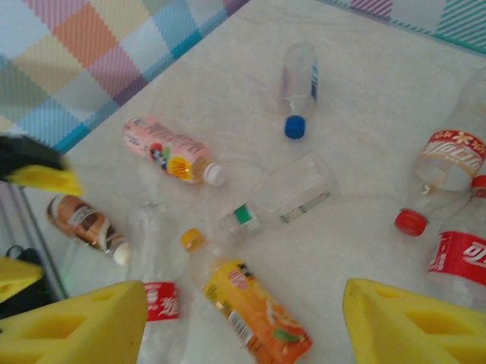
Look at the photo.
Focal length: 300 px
If the robot clears objects from right to left in the image, which does it pick first, the blue-capped bottle located at (299,75) or the red cap located at (411,223)?
The red cap.
To reach the blue-capped bottle located at (299,75) starting at the red cap located at (411,223), which would be the wrong way to move in the image, right or left?
Right.
Measuring in pixels up from the bottom edge of the photo, is the red cap located at (411,223) at a lesser height than the blue-capped bottle located at (299,75)?
Yes.
